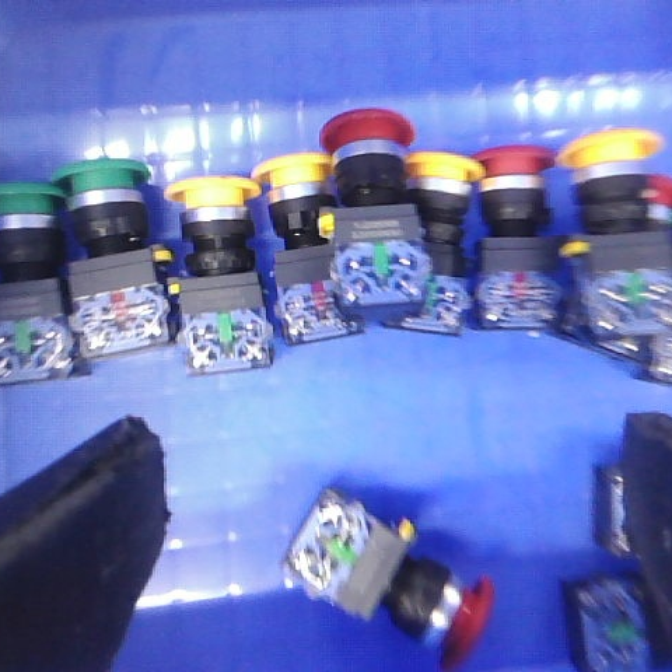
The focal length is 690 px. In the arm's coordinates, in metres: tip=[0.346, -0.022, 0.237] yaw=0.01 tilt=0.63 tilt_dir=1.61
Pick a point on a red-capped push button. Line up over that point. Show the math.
Red-capped push button: at (388, 569)
Going straight down, the gripper lands at: (381, 501)
Error right in the picture ≈ 0.004 m
Error up in the picture ≈ -0.024 m
Picture right, in the arm's axes = (cos(yaw), sin(yaw)) = (cos(0.01), sin(0.01)) = (1.000, 0.010)
Picture up, in the arm's axes = (-sin(yaw), cos(yaw)) = (-0.010, 1.000)
Move = error right × picture right + error up × picture up = 0.004 × (1.000, 0.010) + (-0.024) × (-0.010, 1.000) = (0.004, -0.024) m
Goal = tip + move = (0.346, -0.022) + (0.004, -0.024) = (0.350, -0.046) m
Length of the move = √(0.004² + (-0.024)²) = 0.024 m
Lined up to begin with (within 0.02 m)? 0.024 ≥ 0.02, so no
